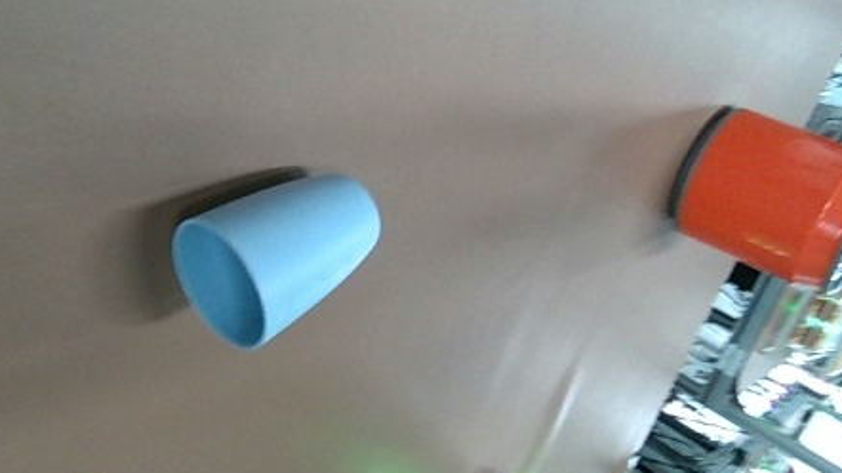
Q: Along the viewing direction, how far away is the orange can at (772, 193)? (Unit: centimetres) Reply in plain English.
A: From the lens, the orange can at (772, 193) is about 87.8 centimetres away.
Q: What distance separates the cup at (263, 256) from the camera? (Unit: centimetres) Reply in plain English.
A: The range from the camera to the cup at (263, 256) is 38.0 centimetres.
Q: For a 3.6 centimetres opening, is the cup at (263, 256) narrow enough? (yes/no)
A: no
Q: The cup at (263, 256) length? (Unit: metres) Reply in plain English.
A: The real-world length of the cup at (263, 256) comes to approximately 0.125 metres.
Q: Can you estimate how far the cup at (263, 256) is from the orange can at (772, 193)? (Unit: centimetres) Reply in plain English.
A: Going straight from the orange can at (772, 193) to the cup at (263, 256) covers 73.4 centimetres.
